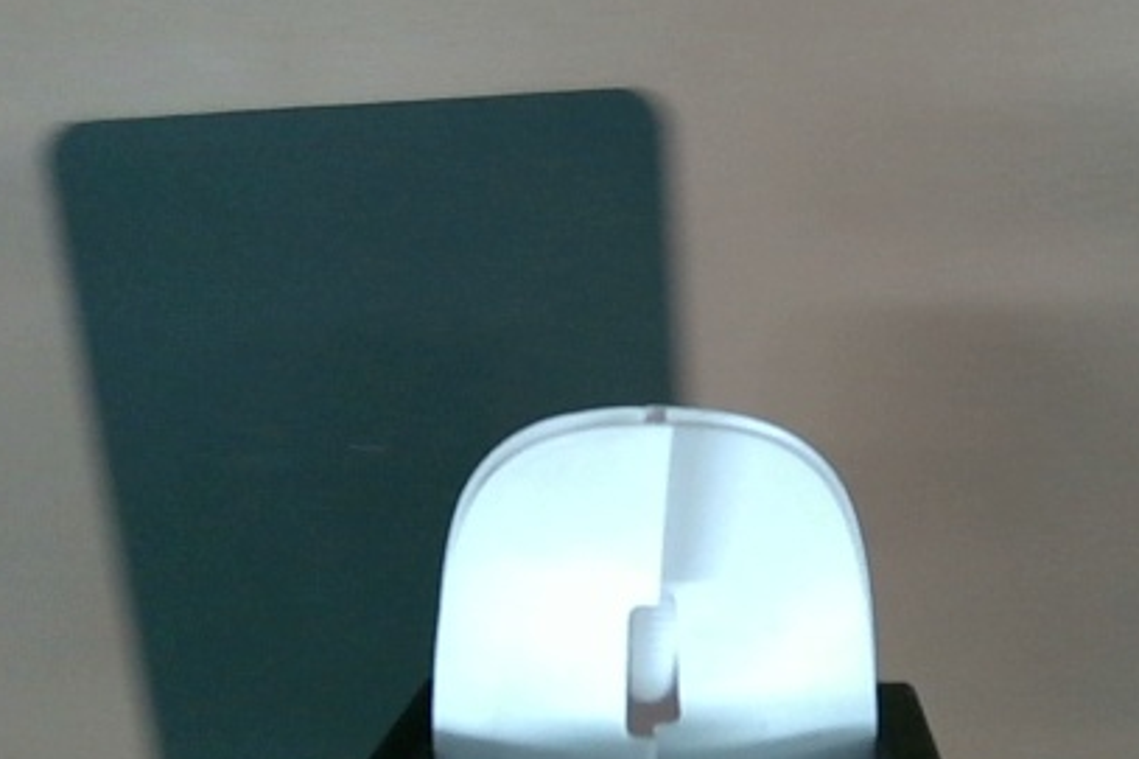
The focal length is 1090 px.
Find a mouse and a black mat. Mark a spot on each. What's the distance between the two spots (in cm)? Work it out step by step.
Mouse: pixel (661, 715), depth: about 12.9 cm
Black mat: pixel (365, 404), depth: about 28.5 cm
Gap across the image: about 9.3 cm
Depth gap = 28.5 - 12.9 = 15.6 cm
Distance = sqrt(gap across the image^2 + depth gap^2) = sqrt(9.3^2 + 15.6^2) = 18.2 cm
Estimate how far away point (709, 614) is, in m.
0.130
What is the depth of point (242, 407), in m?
0.287
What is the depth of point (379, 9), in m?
0.265
